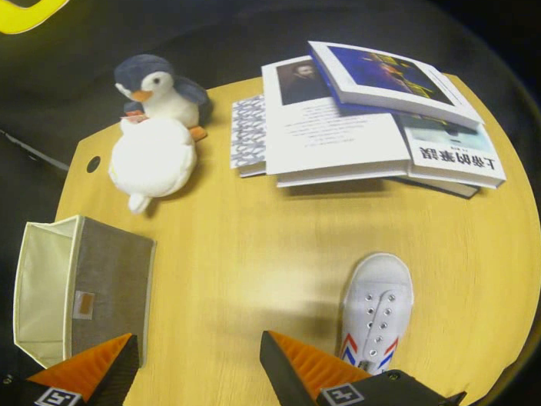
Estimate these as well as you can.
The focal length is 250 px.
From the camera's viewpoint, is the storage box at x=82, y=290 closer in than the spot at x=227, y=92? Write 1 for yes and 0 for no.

1

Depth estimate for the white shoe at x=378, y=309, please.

24.2 cm

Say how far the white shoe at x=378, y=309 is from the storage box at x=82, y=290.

35.5 cm

